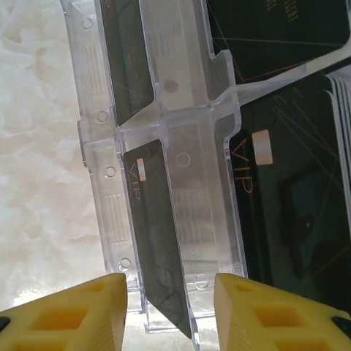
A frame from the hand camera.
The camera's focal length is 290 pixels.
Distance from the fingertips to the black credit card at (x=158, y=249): 0.041 m.
